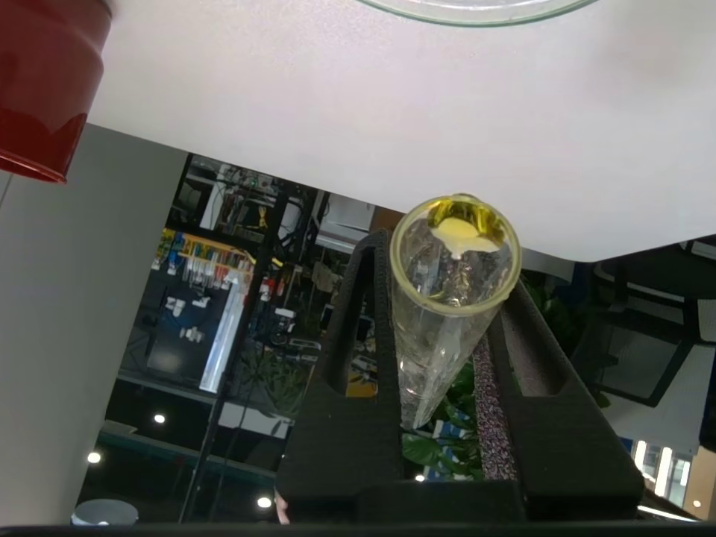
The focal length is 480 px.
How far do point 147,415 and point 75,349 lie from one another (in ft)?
11.74

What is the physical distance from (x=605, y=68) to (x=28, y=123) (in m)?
0.24

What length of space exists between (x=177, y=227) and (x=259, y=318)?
705 mm

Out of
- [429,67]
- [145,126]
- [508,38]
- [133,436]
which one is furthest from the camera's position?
[133,436]

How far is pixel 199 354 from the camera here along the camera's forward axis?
12.892 ft

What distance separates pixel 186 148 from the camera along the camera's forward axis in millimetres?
498

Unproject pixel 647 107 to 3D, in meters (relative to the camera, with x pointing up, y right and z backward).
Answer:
(0.065, 0.118, -0.186)

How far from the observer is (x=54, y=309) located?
2.205 feet

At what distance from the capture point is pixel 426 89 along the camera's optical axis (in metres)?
0.23

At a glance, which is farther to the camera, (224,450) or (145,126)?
(224,450)

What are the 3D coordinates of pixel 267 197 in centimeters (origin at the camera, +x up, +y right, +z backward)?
(42.5, -53.2, -290.4)

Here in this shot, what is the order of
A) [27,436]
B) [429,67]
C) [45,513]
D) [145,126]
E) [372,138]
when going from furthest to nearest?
[45,513]
[27,436]
[145,126]
[372,138]
[429,67]

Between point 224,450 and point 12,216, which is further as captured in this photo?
point 224,450

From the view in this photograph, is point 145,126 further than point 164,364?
No

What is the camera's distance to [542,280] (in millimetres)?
2424

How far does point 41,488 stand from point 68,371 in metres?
0.19

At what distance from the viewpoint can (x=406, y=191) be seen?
1.357 ft

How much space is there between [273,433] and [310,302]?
114.4 cm

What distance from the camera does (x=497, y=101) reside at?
0.22m

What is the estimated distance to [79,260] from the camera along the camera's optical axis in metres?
0.69

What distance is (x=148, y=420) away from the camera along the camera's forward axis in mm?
3937

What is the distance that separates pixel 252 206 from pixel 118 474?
8.376ft

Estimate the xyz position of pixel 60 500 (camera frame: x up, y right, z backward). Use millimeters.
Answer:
(-385, -492, -826)
